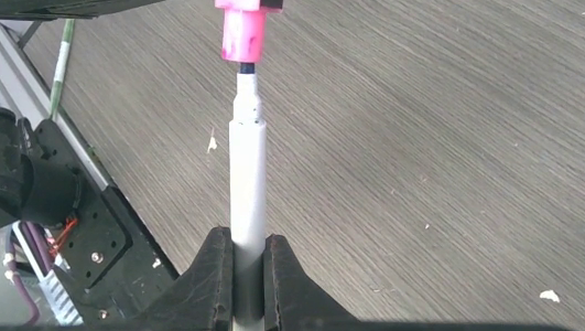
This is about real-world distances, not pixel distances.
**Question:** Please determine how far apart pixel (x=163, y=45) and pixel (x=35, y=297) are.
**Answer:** 11.4 in

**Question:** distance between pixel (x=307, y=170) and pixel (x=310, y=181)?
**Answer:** 0.4 in

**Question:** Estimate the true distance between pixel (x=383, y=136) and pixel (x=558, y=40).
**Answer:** 5.0 in

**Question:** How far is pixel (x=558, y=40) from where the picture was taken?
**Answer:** 13.0 in

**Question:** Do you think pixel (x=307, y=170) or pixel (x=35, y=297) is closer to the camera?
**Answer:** pixel (x=307, y=170)

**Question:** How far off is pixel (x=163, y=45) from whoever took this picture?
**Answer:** 18.9 in

